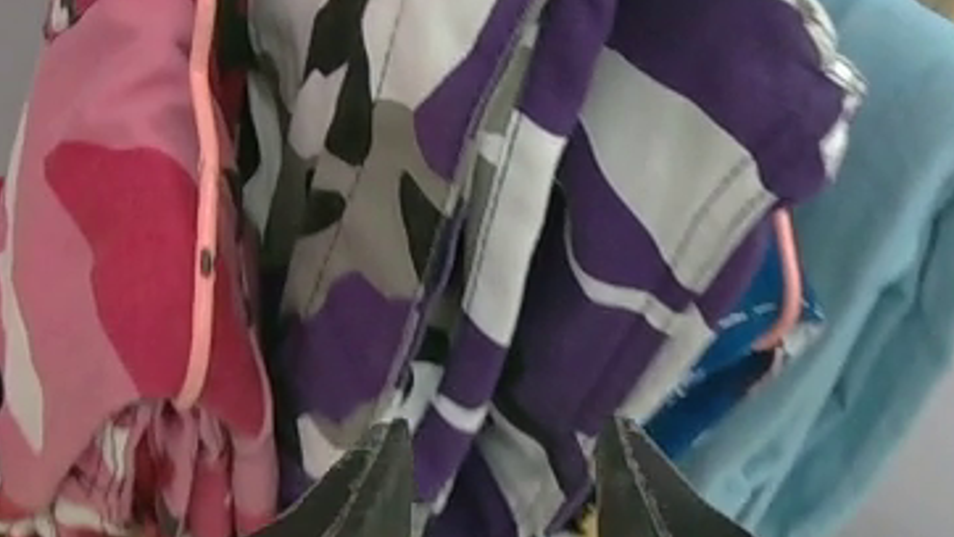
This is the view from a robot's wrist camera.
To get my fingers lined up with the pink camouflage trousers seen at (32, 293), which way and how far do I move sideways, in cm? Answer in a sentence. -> Measured left/right from the fingertips, the pink camouflage trousers seen at (32, 293) sit 13.0 centimeters to the left.
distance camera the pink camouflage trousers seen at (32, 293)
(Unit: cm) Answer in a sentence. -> The photo places the pink camouflage trousers seen at (32, 293) at a depth of 28.2 centimeters.
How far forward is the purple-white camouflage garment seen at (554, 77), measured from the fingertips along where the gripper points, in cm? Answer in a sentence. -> To be level with the purple-white camouflage garment seen at (554, 77), the gripper must still advance 8.1 centimeters.
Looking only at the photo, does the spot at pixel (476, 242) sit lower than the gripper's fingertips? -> No.
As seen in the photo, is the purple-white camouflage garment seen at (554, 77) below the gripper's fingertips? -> No.
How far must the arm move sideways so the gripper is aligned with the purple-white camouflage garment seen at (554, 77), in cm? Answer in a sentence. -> Measured sideways from the fingers, the position of the purple-white camouflage garment seen at (554, 77) is 1.0 centimeters to the right.
